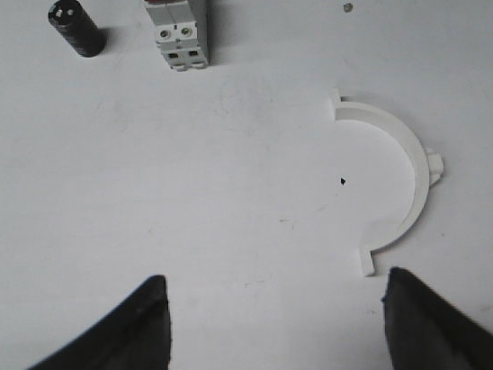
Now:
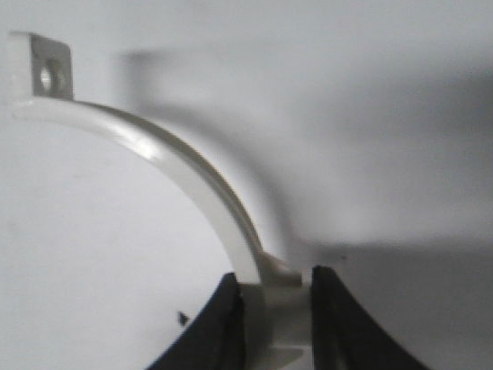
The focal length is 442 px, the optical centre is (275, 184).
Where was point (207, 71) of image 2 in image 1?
[347, 85]
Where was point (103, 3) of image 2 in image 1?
[305, 63]
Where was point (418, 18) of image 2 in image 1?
[426, 68]
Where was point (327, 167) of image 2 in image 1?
[397, 117]
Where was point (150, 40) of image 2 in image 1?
[324, 75]
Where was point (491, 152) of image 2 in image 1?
[459, 111]
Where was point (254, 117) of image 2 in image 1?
[367, 100]
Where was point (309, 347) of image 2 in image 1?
on the gripper
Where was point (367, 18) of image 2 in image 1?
[407, 68]
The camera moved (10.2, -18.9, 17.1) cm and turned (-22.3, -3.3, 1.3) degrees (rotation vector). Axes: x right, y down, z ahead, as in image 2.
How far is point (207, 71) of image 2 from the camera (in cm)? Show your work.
Match in image 1: (347, 85)
Lens distortion: small
With the camera's turn undone = (347, 85) rotated by (22.3, 3.3, -1.3) degrees = (385, -130)
Shift in y = -130 - 71 = -201 px
Pixels from centre = -130 - 184 = -314 px
Depth = (focal length * move down - pixels from centre * move ahead) / shift = (442 * (-18.9) - (-314) * 17.1) / (-201) = (-8353.8 - (-5369.4)) / (-201) = -2984.4 / (-201) = 14.8 cm
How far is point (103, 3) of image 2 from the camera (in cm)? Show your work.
Match in image 1: (305, 63)
Lens distortion: small
With the camera's turn undone = (305, 63) rotated by (22.3, 3.3, -1.3) degrees = (335, -159)
Shift in x = 335 - 103 = 232 px
Pixels from centre = 335 - 275 = 60 px
Depth = (focal length * move right - pixels from centre * move ahead) / shift = (442 * 10.2 - 60 * 17.1) / 232 = (4508.4 - 1026) / 232 = 3482.4 / 232 = 15.0 cm
